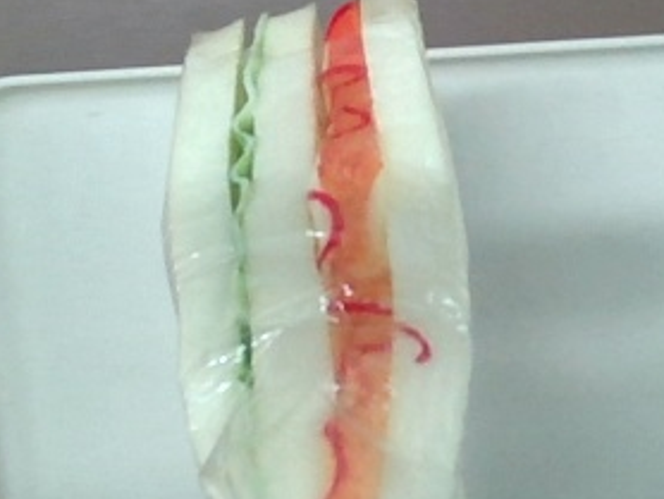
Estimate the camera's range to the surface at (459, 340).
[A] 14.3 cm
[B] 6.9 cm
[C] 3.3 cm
[A]
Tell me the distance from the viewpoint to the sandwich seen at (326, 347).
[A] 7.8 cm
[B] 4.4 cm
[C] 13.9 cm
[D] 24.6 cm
[C]
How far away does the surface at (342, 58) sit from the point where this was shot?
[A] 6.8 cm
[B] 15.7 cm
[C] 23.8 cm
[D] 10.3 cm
[B]
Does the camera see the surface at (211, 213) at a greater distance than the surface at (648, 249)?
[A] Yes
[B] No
[B]
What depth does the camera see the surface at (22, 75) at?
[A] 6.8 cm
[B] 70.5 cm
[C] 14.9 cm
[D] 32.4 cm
[D]
